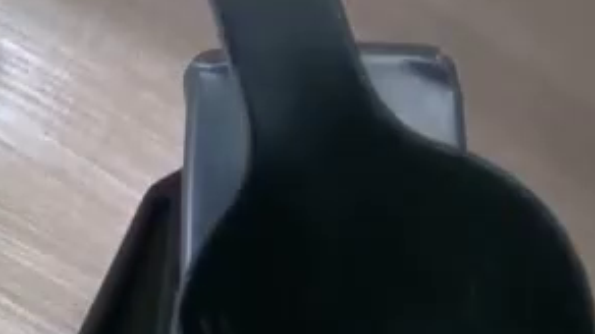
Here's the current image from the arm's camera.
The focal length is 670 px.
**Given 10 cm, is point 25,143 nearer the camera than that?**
Nope

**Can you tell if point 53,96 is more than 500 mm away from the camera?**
Nope

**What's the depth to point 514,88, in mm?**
~346 mm

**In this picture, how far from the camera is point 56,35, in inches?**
~11.7 in

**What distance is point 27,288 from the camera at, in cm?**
~26.9 cm

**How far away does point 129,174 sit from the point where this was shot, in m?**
~0.290 m

